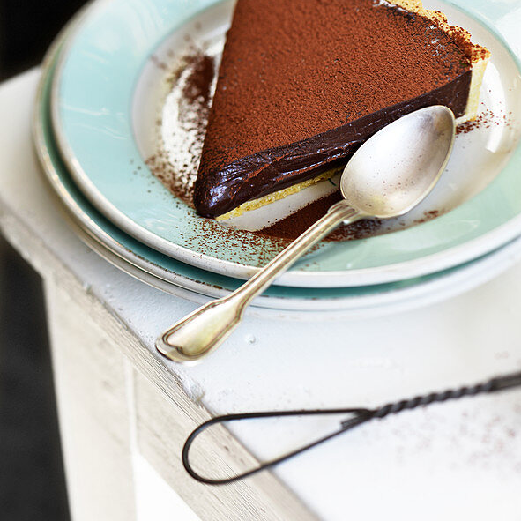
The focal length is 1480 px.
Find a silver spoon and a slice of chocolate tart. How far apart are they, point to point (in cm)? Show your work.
Silver spoon: pixel (365, 197), depth ~ 52.3 cm
Slice of chocolate tart: pixel (322, 78), depth ~ 56.9 cm
Difference in the image plane ~ 4.8 cm
Depth difference = 56.9 - 52.3 = 4.6 cm
Total distance = sqrt(difference in the image plane**2 + depth difference**2) = sqrt(4.8**2 + 4.6**2) = 6.6 cm
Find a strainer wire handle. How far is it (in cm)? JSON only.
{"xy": [346, 422], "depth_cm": 47.5}
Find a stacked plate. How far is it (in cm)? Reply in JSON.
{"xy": [158, 122], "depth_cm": 57.7}
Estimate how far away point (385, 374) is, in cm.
49.0
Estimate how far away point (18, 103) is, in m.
0.609
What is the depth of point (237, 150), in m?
0.546
